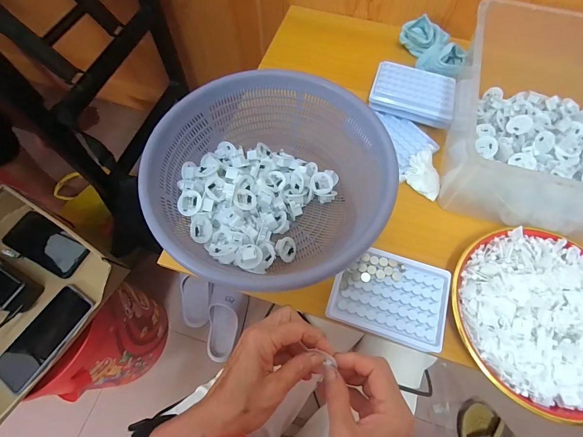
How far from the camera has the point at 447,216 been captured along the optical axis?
447 millimetres

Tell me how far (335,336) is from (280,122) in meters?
0.319

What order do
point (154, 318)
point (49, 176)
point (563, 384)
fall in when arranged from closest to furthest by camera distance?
1. point (563, 384)
2. point (154, 318)
3. point (49, 176)

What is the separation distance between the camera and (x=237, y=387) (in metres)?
0.243

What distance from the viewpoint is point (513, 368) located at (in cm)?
34.9

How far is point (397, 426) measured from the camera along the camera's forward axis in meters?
0.239

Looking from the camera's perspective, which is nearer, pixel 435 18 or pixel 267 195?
pixel 267 195

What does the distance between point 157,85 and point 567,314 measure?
1.284 metres

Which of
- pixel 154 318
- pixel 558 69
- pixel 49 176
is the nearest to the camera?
pixel 558 69

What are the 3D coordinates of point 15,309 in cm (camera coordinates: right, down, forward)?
(-44.8, 14.7, 50.5)

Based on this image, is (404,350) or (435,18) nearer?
(404,350)

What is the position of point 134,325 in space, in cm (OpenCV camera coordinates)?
(-33.5, 22.8, 66.4)

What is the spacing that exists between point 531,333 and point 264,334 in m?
0.322

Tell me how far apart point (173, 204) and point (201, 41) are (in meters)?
0.631

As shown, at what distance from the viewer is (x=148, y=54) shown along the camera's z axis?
106.5cm

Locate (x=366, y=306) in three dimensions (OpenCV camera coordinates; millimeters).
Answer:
(89, 104, 367)

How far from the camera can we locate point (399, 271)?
0.382 m

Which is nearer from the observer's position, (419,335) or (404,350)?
(419,335)

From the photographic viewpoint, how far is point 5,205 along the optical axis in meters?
0.580

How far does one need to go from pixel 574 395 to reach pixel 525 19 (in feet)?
1.942

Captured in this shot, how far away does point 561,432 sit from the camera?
0.732m

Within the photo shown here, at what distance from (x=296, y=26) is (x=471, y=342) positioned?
0.630 meters

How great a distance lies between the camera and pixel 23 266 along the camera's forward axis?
1.714ft
